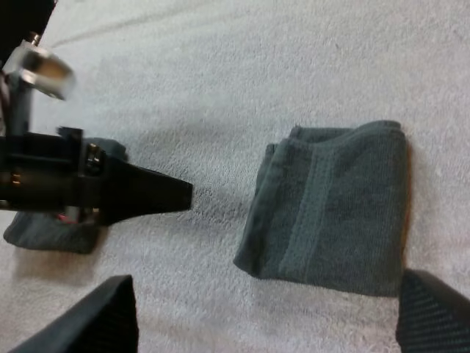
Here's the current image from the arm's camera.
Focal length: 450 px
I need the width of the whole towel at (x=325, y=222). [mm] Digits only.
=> 139
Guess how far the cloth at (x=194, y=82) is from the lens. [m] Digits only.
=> 0.537
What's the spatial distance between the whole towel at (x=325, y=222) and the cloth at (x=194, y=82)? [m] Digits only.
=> 0.249
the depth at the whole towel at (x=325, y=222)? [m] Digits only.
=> 0.392
